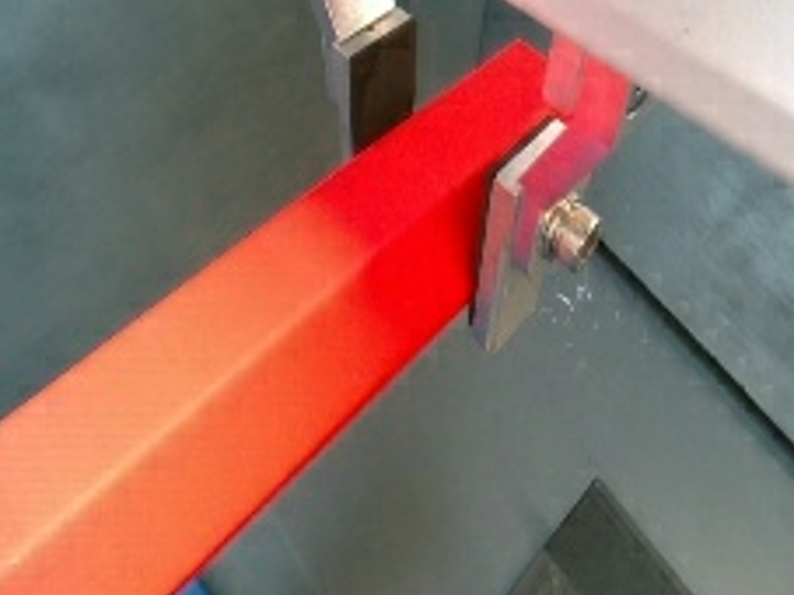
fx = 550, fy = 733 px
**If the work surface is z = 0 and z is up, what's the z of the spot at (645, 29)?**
Approximately 251 mm

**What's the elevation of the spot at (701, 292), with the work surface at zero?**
Approximately 23 mm

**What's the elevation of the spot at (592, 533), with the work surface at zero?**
Approximately 25 mm

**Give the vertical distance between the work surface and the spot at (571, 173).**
Approximately 207 mm

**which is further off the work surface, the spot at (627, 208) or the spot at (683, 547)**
The spot at (627, 208)

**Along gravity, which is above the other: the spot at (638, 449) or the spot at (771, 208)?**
The spot at (771, 208)

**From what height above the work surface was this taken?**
Approximately 289 mm

